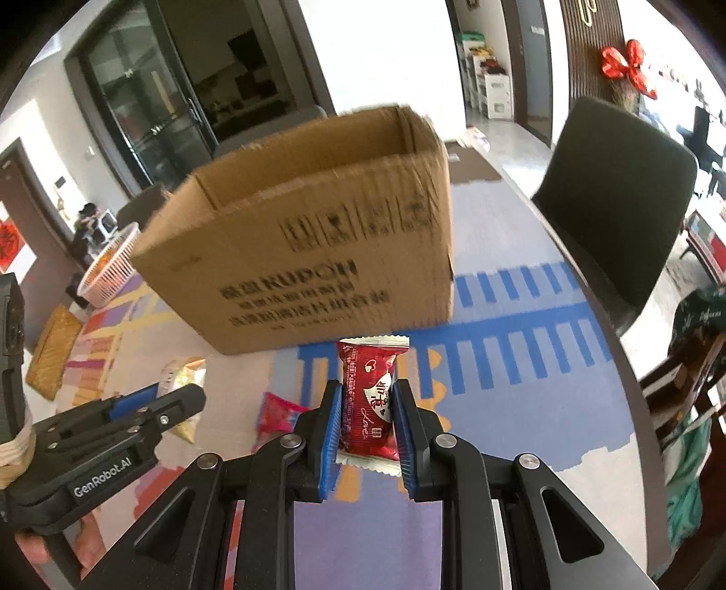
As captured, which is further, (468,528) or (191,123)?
(191,123)

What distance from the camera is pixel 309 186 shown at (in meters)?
0.140

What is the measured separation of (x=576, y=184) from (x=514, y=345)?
1.824 feet

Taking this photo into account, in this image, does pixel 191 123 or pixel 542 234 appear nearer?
pixel 542 234

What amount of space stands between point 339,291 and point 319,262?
0.032 metres

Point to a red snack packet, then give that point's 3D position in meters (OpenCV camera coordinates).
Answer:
(370, 400), at (0.001, 0.035, 0.109)

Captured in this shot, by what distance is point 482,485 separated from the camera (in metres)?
0.055

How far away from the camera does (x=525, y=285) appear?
24.0cm

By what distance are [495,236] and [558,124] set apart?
8.195 ft

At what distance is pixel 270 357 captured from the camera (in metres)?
0.260

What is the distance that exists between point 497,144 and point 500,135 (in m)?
0.299

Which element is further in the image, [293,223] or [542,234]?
[542,234]

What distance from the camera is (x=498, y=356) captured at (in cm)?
20.7

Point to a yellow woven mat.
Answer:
(55, 350)

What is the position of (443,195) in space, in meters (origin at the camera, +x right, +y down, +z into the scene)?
(0.044, -0.069, 0.149)

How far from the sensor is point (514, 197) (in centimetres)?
32.6

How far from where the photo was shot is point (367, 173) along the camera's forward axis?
13.6 centimetres

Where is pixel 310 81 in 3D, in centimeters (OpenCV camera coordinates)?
(-26.3, -107.7, 95.4)

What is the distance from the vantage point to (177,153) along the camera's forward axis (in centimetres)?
126.9

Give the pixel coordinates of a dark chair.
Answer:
(617, 204)
